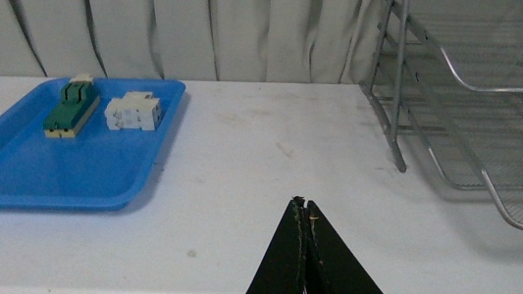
The true width of the green-topped switch is 6 centimeters.
Measured from the camera, the green-topped switch is 62 centimeters away.
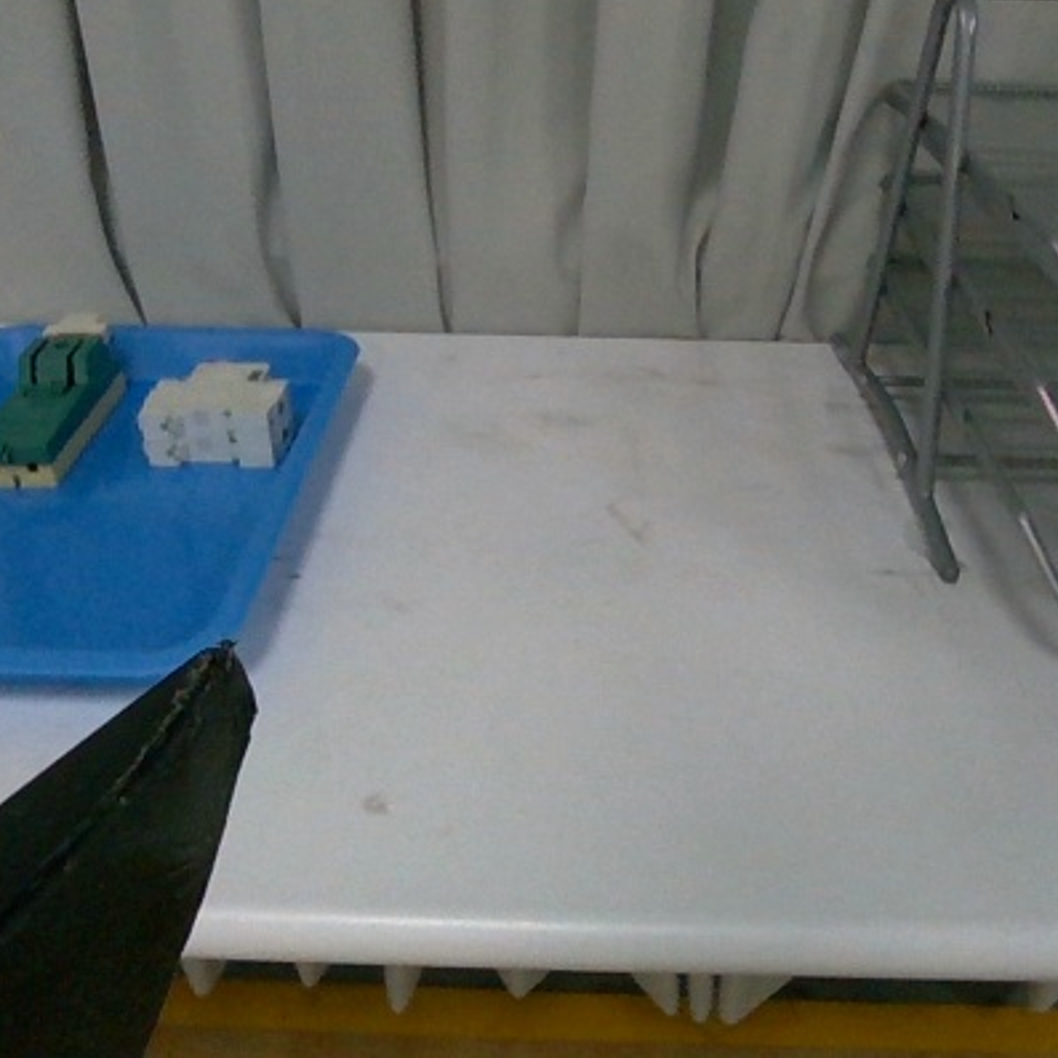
The true width of the white breaker is 8 centimeters.
Measured from the camera, the rack is 54 centimeters away.
